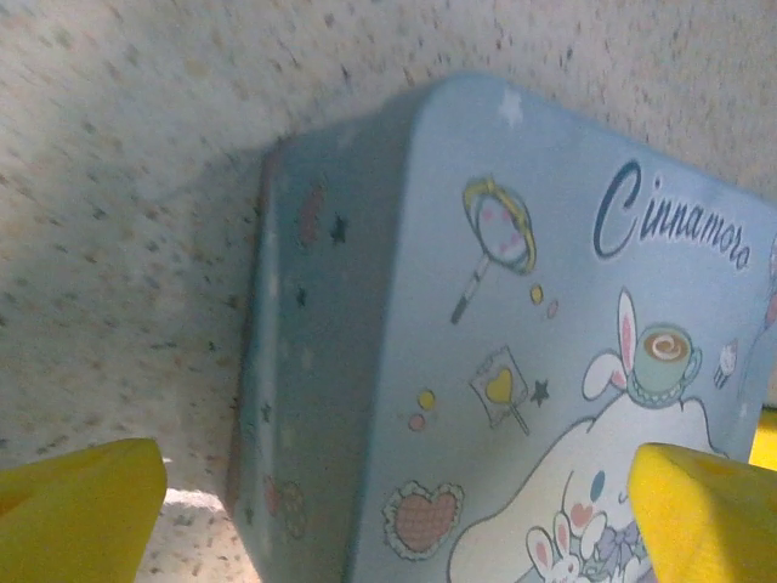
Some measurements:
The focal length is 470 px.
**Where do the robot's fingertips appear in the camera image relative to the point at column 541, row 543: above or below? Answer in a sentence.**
In the camera image, the robot's fingertips are above the point at column 541, row 543.

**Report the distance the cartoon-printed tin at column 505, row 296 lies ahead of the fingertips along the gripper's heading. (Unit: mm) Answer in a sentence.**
Along the tool axis, the cartoon-printed tin at column 505, row 296 sits beyond the tool tip by 11 mm.

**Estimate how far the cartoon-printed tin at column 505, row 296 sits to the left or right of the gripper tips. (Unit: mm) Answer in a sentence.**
The sideways correction needed to align the end effector with the cartoon-printed tin at column 505, row 296 is 20 mm right.

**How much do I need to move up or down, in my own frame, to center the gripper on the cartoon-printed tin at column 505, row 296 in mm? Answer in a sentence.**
According to the wrist camera, the cartoon-printed tin at column 505, row 296 sits relative to the claw's center line at 32 mm up.

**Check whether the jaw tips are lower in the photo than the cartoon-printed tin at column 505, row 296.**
Yes.

